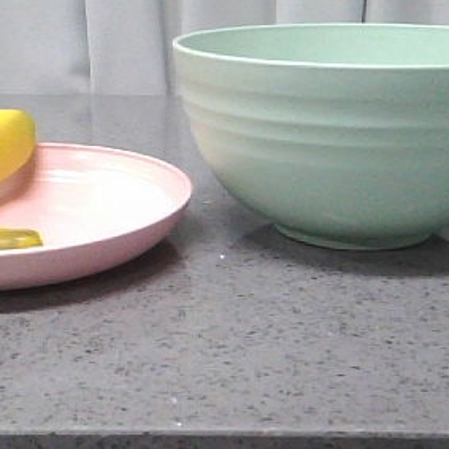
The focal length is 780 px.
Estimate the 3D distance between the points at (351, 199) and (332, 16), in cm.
52.5
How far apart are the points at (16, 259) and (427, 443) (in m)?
0.17
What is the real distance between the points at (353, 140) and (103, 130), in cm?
56.3
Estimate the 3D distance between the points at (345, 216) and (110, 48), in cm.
53.8
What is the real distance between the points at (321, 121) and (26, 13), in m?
0.58
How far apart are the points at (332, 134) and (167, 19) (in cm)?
57.3
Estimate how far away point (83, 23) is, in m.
0.81
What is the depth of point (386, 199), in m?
0.34
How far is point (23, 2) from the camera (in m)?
0.80
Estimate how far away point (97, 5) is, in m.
0.80
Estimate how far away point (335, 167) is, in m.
0.33
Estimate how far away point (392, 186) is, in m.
0.34
